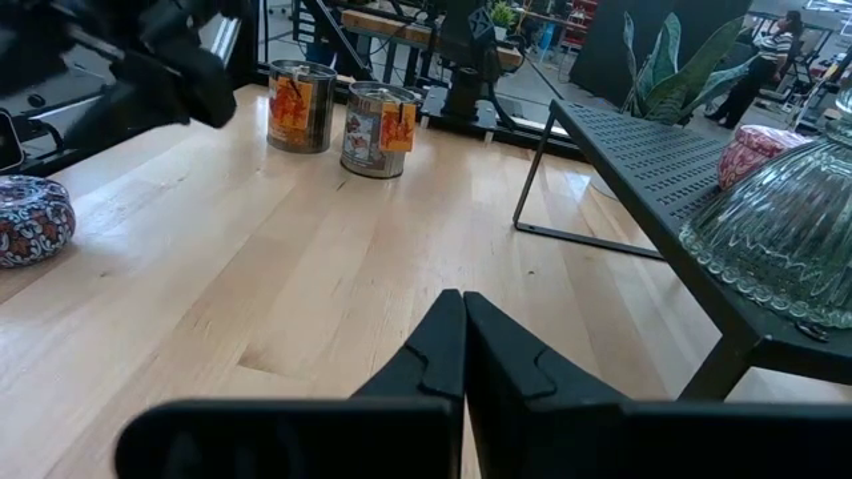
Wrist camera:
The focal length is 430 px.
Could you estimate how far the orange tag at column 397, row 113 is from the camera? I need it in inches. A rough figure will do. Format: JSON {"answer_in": 18}
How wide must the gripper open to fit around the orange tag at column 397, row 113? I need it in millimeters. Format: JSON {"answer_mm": 34}
